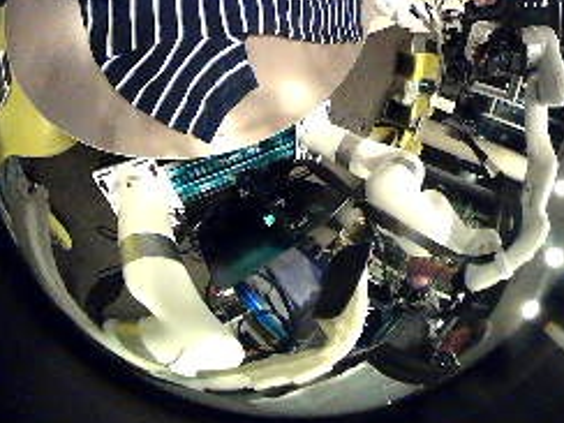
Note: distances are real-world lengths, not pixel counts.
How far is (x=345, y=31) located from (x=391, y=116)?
10.650 feet

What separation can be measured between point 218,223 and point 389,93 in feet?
10.337

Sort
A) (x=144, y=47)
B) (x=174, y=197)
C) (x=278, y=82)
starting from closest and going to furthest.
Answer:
(x=144, y=47) → (x=278, y=82) → (x=174, y=197)

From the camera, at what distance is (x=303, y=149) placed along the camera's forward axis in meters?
0.489

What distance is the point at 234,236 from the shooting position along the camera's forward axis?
0.429 m

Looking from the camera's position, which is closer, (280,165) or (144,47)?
(144,47)

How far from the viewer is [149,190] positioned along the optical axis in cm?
28.9

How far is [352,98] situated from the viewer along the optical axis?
158.0cm

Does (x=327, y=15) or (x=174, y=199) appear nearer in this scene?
(x=327, y=15)

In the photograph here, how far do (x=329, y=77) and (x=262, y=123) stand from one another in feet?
0.655

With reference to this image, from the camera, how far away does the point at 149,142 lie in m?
0.203

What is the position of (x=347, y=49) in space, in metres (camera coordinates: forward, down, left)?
(0.271, -0.361, -0.165)

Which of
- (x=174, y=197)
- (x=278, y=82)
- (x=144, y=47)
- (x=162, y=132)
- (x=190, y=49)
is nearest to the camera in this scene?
(x=144, y=47)

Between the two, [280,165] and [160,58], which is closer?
[160,58]

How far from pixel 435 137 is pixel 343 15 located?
12.904 ft

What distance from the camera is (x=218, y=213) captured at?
46.9 centimetres

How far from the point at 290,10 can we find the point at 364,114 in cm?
232.0

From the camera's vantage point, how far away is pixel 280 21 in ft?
0.482

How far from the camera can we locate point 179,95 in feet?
0.571

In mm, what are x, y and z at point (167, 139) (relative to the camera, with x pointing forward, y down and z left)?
(216, -80, 166)

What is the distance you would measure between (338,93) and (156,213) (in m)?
1.758

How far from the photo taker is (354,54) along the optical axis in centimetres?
29.3

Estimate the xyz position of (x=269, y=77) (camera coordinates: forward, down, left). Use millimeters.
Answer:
(227, -209, 26)
